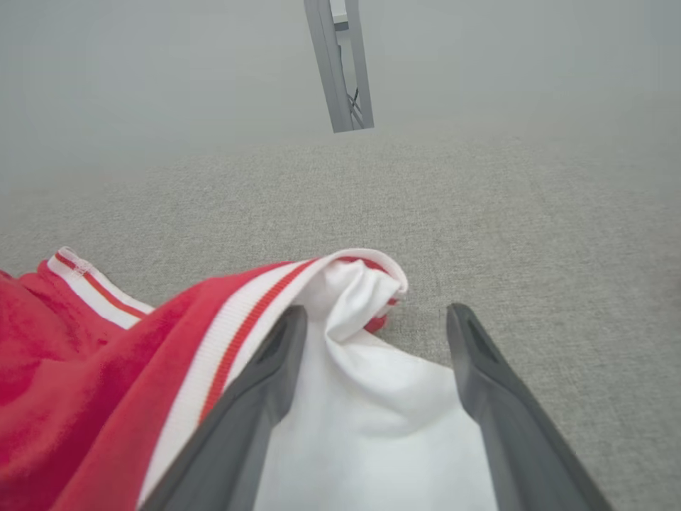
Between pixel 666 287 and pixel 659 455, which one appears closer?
pixel 659 455

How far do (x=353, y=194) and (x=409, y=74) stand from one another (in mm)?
439

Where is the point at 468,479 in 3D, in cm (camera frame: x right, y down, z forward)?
(3.7, 6.5, 9.4)

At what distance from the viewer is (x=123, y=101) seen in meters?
0.614

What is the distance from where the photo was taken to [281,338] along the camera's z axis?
0.301 feet

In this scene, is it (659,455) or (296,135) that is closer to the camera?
(659,455)

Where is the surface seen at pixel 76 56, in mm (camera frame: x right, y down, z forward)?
(-398, -301, 573)

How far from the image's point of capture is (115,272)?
0.680 ft

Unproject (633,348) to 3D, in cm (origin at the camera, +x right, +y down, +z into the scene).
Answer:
(10.7, 3.4, 11.5)

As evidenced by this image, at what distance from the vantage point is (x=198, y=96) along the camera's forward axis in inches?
23.82

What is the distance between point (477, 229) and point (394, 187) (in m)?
0.066

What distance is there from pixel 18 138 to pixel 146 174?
1.774 feet

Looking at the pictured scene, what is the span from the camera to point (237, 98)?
0.605 meters

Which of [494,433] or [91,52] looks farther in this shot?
[91,52]

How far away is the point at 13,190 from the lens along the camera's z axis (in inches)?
14.66

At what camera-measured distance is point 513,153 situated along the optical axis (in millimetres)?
234

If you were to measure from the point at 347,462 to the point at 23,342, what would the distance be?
0.152 meters

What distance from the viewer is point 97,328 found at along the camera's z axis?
0.169 metres

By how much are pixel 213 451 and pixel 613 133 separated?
30.3 cm

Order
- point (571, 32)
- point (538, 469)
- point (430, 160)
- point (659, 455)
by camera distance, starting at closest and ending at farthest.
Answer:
point (538, 469)
point (659, 455)
point (430, 160)
point (571, 32)

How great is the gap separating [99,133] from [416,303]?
71.1 centimetres

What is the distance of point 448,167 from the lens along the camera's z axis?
0.233 m

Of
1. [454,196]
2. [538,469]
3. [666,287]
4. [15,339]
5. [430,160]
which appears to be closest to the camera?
[538,469]
